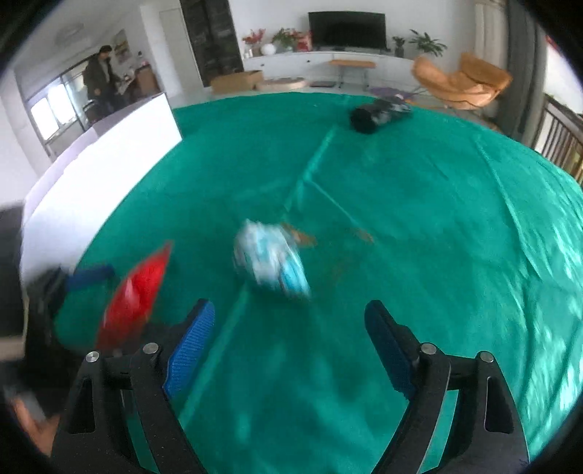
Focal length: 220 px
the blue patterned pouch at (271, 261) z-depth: 12.6 cm
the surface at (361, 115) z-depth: 25.2 cm
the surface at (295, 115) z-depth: 32.6 cm
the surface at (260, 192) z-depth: 21.5 cm
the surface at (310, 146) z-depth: 25.7 cm
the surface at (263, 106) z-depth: 37.4 cm
